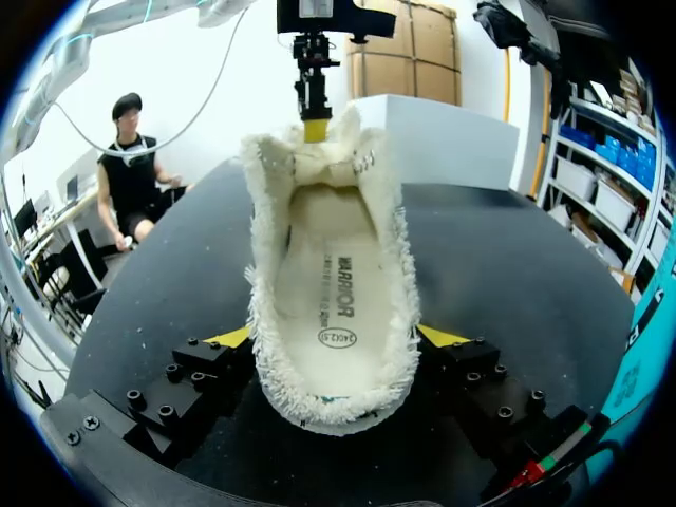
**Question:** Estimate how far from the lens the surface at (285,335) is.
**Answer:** Its depth is about 91 millimetres.

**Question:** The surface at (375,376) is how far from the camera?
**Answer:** 72 millimetres.

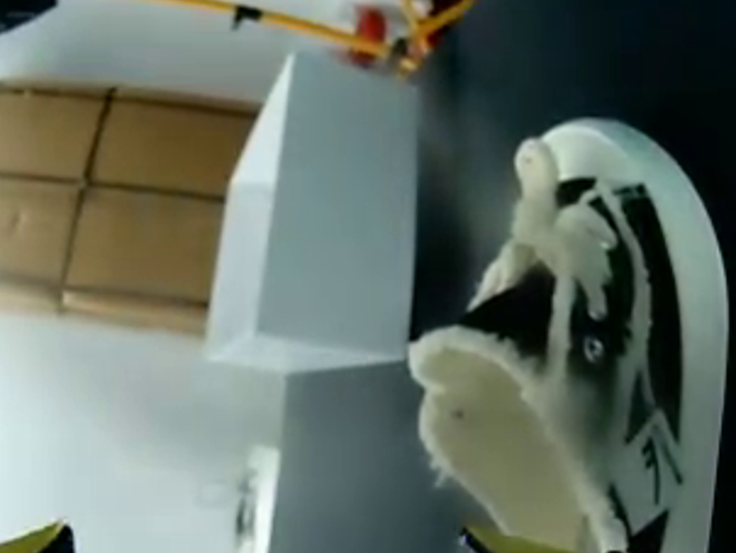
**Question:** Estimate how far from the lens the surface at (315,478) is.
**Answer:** Its depth is about 608 millimetres.

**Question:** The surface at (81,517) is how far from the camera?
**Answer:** 1284 millimetres.

